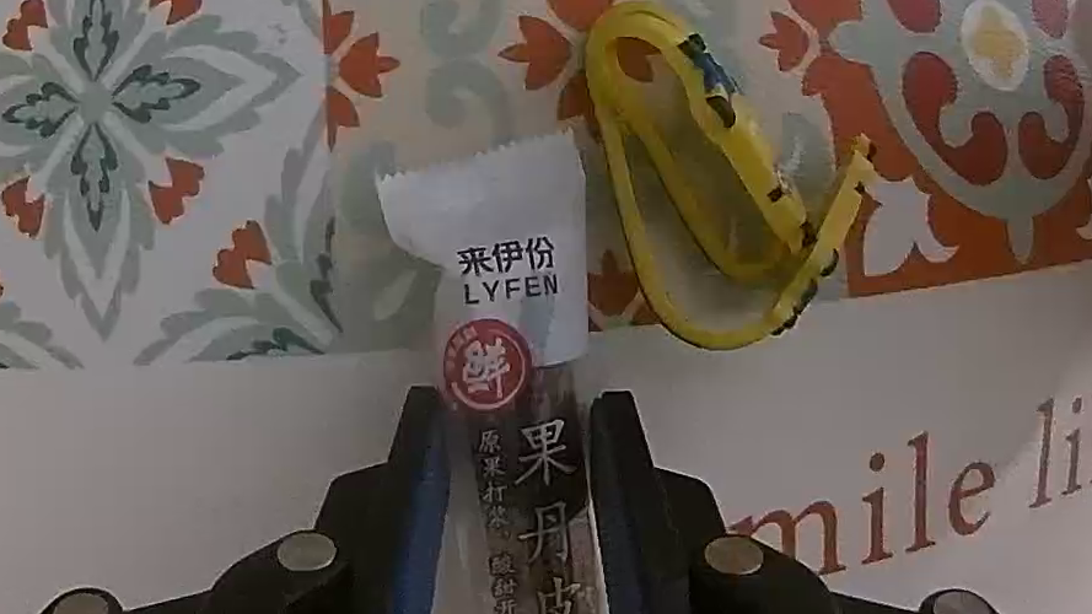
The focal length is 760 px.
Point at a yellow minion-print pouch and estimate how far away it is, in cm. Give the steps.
Location: (693, 181)
Edges: (595, 124), (827, 276)
Size in the image = √((827 − 595)² + (276 − 124)²) = 277 px
Physical size ≈ 4.5 cm
Distance = focal length × physical size / size in the image = 760 × 4.5 / 277 = 12.3 cm
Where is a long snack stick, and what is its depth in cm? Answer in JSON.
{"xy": [520, 470], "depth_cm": 10.6}
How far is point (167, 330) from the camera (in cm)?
12.4
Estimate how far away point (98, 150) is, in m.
0.12
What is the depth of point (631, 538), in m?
0.08
